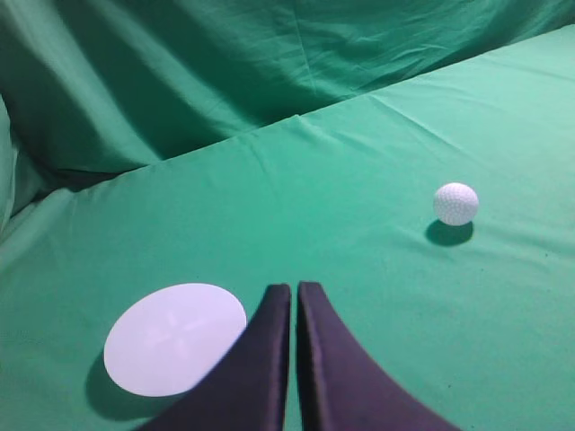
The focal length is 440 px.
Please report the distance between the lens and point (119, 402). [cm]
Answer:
34.4
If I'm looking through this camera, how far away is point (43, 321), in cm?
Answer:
44.9
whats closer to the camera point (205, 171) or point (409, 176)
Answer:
point (409, 176)
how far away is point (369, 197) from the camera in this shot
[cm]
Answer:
50.1
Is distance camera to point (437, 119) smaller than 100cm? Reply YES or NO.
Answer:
YES
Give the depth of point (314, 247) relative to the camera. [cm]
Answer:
44.9
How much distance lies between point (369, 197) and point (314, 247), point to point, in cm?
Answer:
9.8
